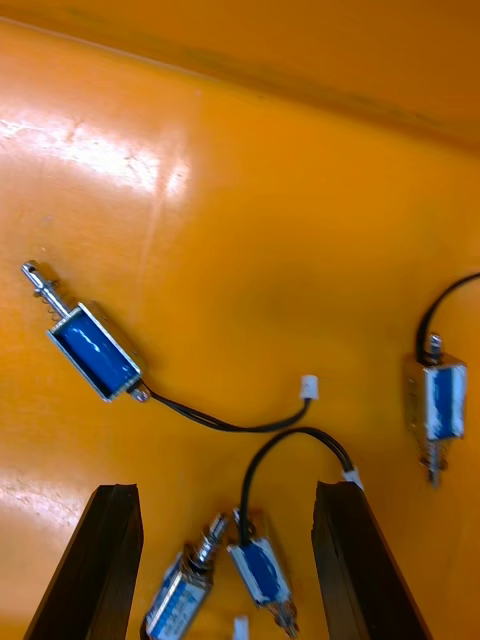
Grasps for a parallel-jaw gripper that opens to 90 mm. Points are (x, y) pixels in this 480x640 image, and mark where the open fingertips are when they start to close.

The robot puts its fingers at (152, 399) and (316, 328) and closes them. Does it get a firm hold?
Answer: No

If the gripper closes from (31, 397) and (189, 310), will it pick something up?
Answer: Yes

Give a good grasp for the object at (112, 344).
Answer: [[39, 358], [125, 286]]

